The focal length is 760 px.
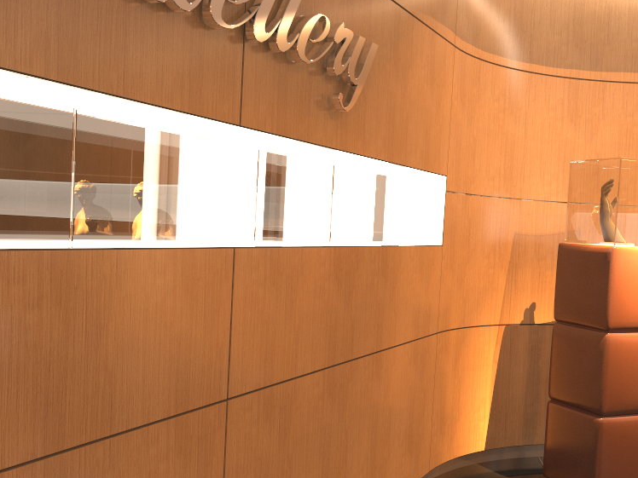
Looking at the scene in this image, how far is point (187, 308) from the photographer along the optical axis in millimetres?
2314

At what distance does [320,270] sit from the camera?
3.08 meters

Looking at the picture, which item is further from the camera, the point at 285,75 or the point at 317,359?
the point at 317,359

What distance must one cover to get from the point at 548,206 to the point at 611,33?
124 cm

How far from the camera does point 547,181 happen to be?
16.7ft

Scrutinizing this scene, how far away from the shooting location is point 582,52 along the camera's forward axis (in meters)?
5.13

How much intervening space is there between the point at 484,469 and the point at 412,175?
2134 millimetres

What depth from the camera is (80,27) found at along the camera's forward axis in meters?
1.88

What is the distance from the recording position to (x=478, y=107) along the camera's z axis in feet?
15.5

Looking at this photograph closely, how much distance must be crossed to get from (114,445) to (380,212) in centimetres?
189

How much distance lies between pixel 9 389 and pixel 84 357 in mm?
234

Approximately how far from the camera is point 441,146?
4.29 m

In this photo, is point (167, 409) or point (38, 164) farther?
point (167, 409)

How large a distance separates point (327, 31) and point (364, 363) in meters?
1.52

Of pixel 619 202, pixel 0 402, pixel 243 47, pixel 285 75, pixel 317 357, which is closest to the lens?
pixel 0 402

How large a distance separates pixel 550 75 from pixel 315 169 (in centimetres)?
271

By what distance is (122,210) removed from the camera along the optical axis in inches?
80.7

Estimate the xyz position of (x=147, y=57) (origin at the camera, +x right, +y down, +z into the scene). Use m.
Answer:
(-0.47, -0.50, 2.10)

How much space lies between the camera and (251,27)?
8.09 feet

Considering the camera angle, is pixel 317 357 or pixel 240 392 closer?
pixel 240 392

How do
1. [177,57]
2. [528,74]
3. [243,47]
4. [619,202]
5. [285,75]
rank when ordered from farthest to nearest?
1. [528,74]
2. [619,202]
3. [285,75]
4. [243,47]
5. [177,57]

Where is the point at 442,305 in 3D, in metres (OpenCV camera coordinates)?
(0.73, 0.39, 4.47)

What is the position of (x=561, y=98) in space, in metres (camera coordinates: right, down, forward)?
(1.62, -0.94, 5.10)
